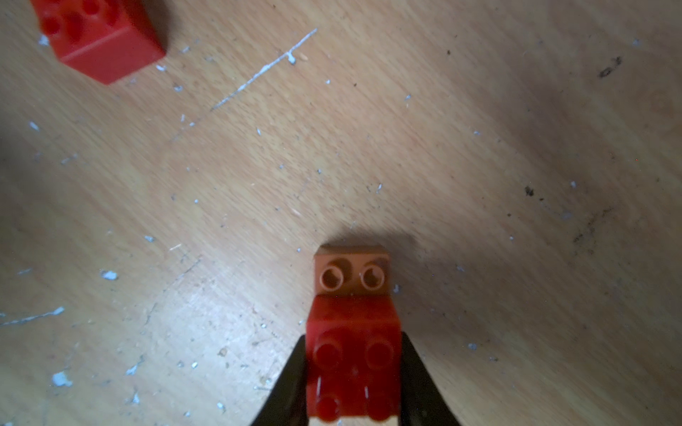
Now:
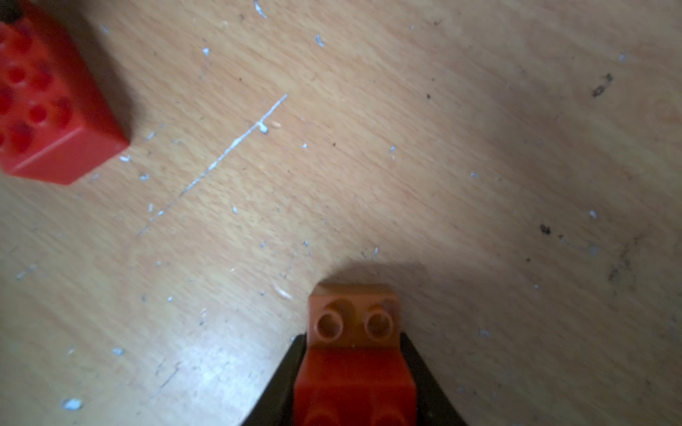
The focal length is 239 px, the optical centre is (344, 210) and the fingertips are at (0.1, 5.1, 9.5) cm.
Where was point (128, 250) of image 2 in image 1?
[160, 153]
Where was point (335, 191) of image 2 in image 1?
[350, 129]
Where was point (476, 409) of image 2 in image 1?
[442, 326]
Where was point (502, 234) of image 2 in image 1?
[491, 189]
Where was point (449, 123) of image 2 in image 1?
[463, 81]
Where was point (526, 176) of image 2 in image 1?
[523, 142]
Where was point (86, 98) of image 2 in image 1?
[129, 1]
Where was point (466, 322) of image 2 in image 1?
[446, 257]
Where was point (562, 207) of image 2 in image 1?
[548, 174]
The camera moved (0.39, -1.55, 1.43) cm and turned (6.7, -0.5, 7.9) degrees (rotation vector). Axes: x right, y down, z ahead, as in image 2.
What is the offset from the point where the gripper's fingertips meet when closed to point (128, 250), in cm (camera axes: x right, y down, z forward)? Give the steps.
In image 1: (160, 153)
Lens distortion: small, but non-square pixels can throw off triangulation
Depth by eye ≈ 10.1 cm
Right of the camera = (x − centre x) × depth ÷ focal length = (128 − 344) × 10.1 ÷ 239 = -9.1 cm
Down from the camera = (y − centre y) × depth ÷ focal length = (250 − 210) × 10.1 ÷ 239 = 1.7 cm
From the fingertips = (right, down, depth) − fingertips = (-9.1, 1.7, 10.1) − (0.1, 5.1, 9.5) = (-9.2, -3.4, 0.6) cm
Would closing now pinch that exact spot? no
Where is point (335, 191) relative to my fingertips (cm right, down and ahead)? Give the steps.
In image 1: (350, 129)
Lens distortion: small, but non-square pixels can throw off triangulation
Depth by eye ≈ 10.4 cm
Right of the camera = (x − centre x) × depth ÷ focal length = (335 − 344) × 10.4 ÷ 239 = -0.4 cm
Down from the camera = (y − centre y) × depth ÷ focal length = (191 − 210) × 10.4 ÷ 239 = -0.8 cm
From the fingertips = (right, down, depth) − fingertips = (-0.4, -0.8, 10.4) − (0.1, 5.1, 9.5) = (-0.5, -5.9, 0.9) cm
Would closing now pinch that exact spot? no
